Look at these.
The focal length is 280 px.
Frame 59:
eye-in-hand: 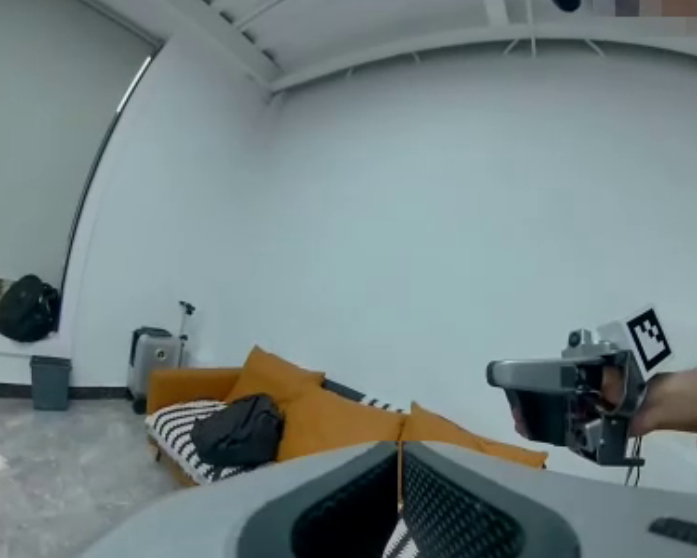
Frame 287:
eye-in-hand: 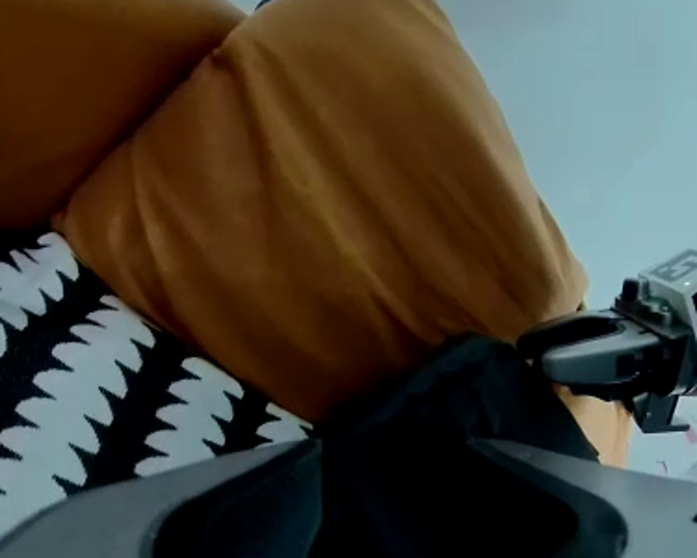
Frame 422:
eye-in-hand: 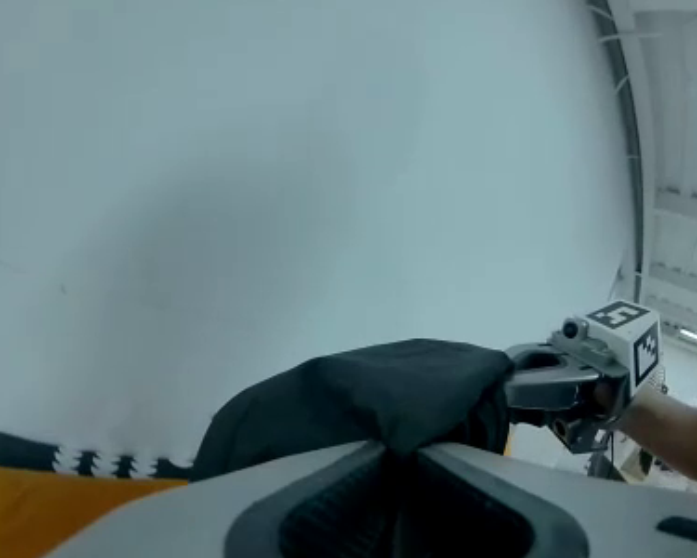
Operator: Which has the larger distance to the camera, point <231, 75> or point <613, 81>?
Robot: point <613, 81>
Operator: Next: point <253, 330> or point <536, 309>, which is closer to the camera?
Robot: point <253, 330>
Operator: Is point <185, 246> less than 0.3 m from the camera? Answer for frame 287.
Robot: yes
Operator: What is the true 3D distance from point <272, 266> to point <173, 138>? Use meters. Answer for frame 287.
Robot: 0.11
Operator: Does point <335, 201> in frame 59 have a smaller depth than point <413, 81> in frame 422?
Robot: no
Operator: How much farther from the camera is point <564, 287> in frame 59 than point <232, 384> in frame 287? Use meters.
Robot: 0.78
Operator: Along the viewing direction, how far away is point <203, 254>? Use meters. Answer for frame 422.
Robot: 0.44
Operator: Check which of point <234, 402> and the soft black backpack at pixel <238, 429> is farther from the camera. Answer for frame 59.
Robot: point <234, 402>
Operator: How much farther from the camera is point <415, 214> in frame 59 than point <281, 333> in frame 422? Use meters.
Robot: 0.87
